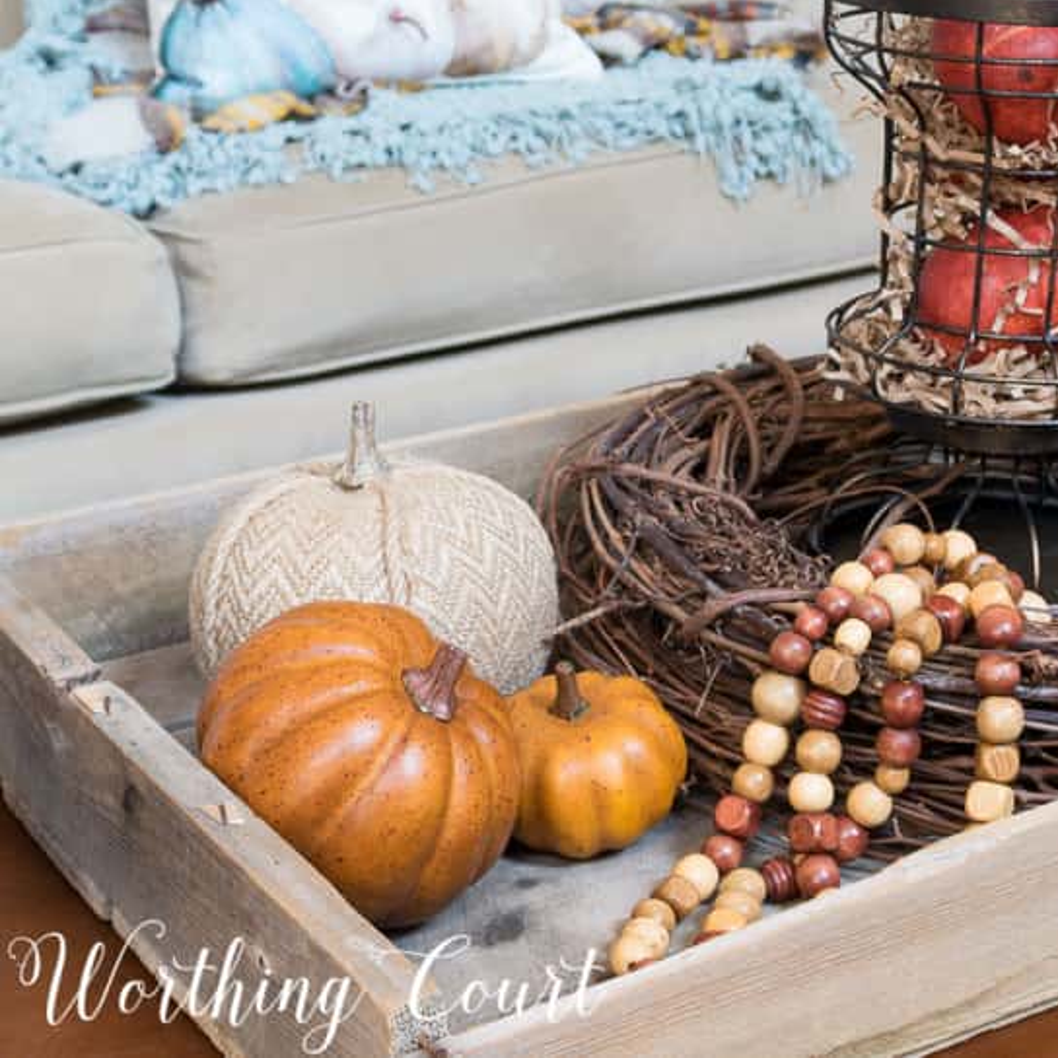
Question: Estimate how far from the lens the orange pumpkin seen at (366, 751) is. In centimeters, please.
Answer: That's 146.5 cm.

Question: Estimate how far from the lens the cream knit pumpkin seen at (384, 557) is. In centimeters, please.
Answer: That's 160.4 cm.

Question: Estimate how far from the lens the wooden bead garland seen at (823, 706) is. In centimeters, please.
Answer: That's 151.7 cm.

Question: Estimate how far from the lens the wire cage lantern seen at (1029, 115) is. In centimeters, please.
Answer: That's 157.2 cm.

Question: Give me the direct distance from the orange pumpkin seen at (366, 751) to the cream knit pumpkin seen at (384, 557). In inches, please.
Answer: ~6.2 in

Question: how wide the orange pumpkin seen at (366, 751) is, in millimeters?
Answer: About 146 mm across.

